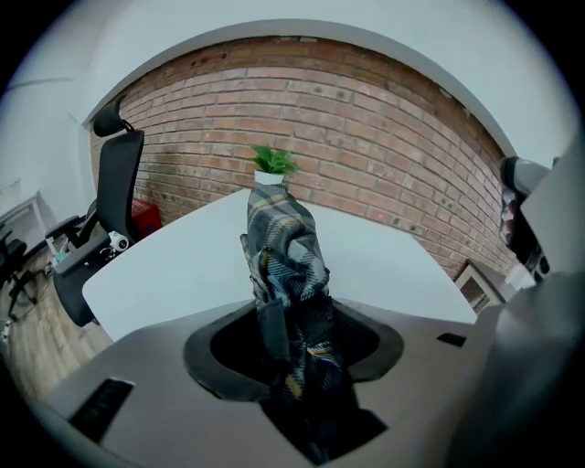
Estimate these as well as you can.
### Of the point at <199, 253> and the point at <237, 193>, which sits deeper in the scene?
The point at <237, 193>

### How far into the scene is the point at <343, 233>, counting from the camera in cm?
About 41.8 centimetres

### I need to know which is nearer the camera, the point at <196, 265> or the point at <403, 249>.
The point at <196, 265>

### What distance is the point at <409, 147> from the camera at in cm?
About 40.9 centimetres

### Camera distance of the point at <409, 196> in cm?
About 49.9 centimetres

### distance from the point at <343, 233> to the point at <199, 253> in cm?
About 38.3 centimetres

